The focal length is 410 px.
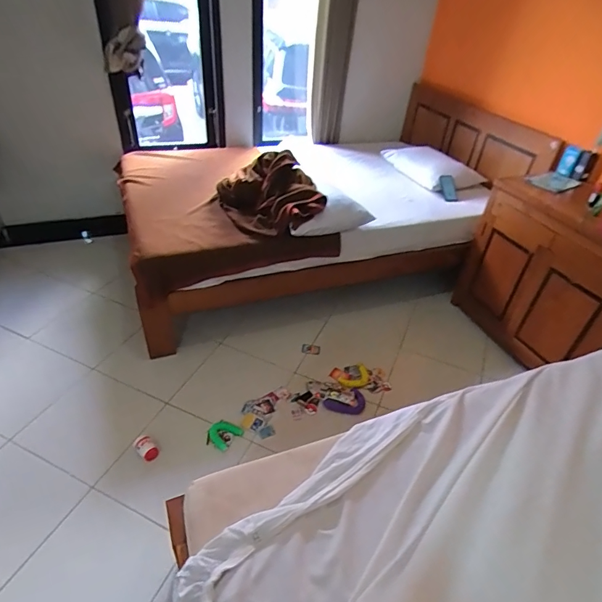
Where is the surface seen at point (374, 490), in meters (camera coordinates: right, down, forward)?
(0.169, 0.435, 0.945)

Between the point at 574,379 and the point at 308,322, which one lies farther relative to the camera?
the point at 308,322

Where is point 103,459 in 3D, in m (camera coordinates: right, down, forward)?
(-0.716, 0.573, 1.488)

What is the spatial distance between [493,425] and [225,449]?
38.00 inches

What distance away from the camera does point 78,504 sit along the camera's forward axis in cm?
137.1

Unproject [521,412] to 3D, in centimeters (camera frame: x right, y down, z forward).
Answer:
(60.6, 30.6, 113.0)

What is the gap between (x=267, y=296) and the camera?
2.010 metres

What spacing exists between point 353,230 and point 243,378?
828 mm

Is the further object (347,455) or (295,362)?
(295,362)

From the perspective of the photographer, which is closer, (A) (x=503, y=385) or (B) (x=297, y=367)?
(A) (x=503, y=385)

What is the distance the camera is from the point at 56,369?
1721 mm

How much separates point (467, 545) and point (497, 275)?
5.031ft

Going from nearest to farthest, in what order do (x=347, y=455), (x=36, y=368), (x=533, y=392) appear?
(x=347, y=455) < (x=533, y=392) < (x=36, y=368)

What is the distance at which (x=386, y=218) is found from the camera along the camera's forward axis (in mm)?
2094

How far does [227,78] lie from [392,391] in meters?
2.110

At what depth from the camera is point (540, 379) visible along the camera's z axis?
125.8 cm

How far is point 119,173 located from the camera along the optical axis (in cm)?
229.8

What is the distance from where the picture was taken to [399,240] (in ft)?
6.774

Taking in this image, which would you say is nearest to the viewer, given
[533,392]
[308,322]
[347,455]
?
[347,455]

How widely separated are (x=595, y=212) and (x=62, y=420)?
225.3cm

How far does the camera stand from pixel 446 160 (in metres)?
2.450

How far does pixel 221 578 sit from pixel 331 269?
1452 millimetres

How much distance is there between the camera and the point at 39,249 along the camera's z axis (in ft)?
7.839
